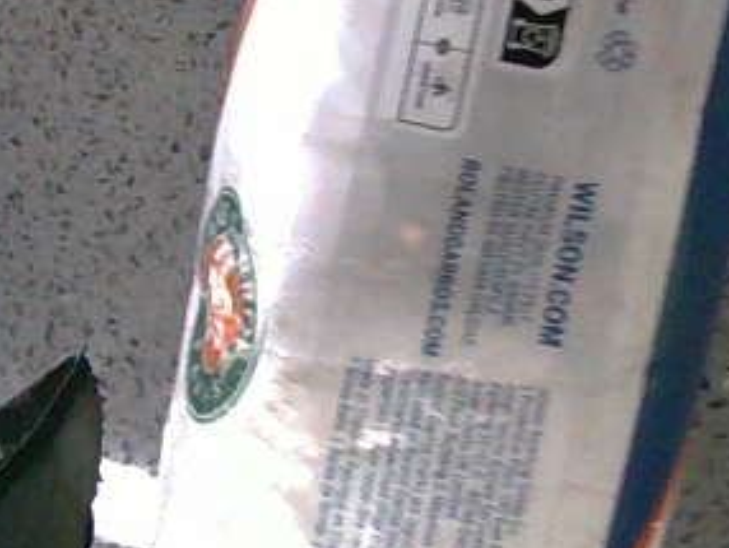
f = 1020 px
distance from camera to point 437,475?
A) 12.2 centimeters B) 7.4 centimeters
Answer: A
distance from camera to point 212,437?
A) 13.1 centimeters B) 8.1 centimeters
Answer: A
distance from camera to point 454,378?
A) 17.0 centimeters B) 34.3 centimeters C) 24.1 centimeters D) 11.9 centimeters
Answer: D
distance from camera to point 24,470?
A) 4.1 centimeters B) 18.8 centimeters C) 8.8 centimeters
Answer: C
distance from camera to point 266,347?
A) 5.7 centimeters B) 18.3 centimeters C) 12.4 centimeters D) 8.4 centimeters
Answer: C
